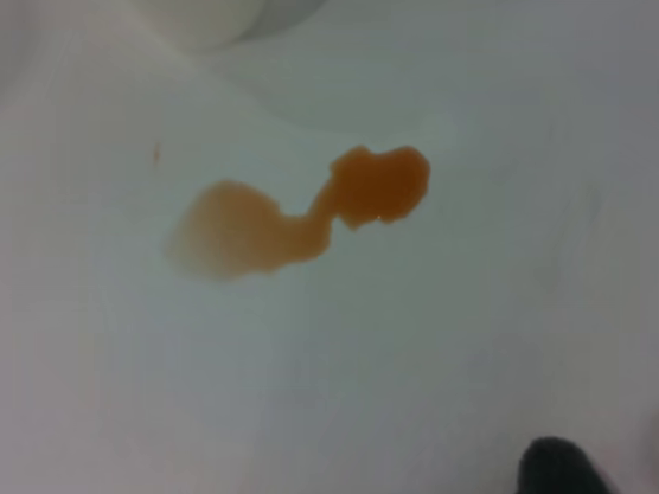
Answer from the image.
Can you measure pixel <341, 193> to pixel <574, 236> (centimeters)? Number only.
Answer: 7.5
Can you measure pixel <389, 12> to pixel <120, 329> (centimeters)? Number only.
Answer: 15.0
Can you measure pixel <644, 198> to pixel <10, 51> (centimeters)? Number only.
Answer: 24.2
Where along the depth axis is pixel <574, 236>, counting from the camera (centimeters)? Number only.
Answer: 22.6
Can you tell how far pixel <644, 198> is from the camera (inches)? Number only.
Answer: 8.9
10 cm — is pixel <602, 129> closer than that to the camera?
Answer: No.
